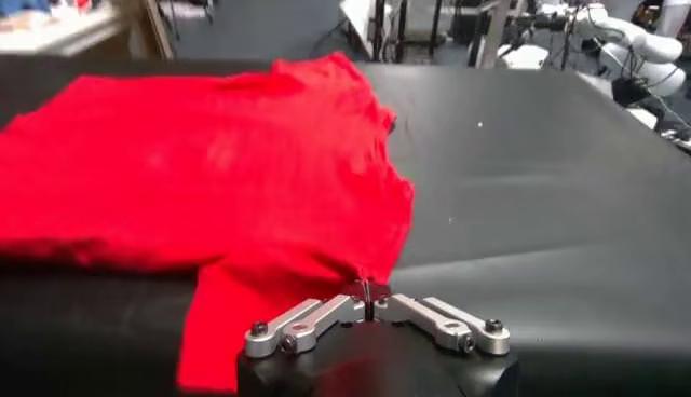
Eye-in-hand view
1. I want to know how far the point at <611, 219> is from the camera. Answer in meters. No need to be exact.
~0.36 meters.
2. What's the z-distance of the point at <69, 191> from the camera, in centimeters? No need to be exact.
~35 centimeters.
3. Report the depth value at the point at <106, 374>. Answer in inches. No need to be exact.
~10 inches.
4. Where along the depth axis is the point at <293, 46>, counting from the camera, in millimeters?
~3390 millimeters.
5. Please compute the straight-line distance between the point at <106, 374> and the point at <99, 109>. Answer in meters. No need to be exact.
~0.39 meters.
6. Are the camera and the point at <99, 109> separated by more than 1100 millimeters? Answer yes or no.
No.
